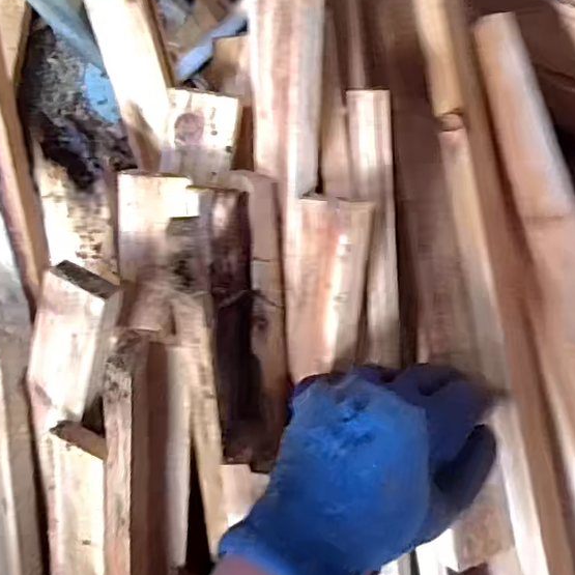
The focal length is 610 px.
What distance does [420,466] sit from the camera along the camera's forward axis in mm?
329

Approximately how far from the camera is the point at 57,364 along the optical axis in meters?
0.409

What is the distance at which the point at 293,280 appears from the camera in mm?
405

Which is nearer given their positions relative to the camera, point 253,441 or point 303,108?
point 303,108

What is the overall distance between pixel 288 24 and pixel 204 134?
0.367ft

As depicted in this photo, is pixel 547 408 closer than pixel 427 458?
No

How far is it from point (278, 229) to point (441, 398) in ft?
0.466

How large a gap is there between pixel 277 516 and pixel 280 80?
0.791 ft

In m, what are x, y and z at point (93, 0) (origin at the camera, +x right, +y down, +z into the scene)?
(-0.137, -0.203, 0.396)

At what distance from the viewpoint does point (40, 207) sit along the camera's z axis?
0.428 meters

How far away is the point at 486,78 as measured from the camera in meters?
0.427

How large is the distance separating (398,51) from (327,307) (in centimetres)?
19.1

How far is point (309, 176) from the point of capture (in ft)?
1.229

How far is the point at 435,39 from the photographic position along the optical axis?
394 mm

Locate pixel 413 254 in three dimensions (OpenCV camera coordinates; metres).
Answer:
(0.085, -0.026, 0.418)

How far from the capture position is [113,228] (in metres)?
0.419

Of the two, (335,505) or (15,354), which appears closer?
(335,505)

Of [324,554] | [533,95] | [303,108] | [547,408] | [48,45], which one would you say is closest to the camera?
[324,554]

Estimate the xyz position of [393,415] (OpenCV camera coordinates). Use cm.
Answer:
(5.4, 6.3, 33.8)

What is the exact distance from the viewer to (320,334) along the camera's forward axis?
390 millimetres

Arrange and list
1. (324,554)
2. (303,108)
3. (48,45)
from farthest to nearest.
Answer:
(48,45)
(303,108)
(324,554)

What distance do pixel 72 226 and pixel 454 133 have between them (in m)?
0.273

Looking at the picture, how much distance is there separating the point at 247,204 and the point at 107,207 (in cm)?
10.7
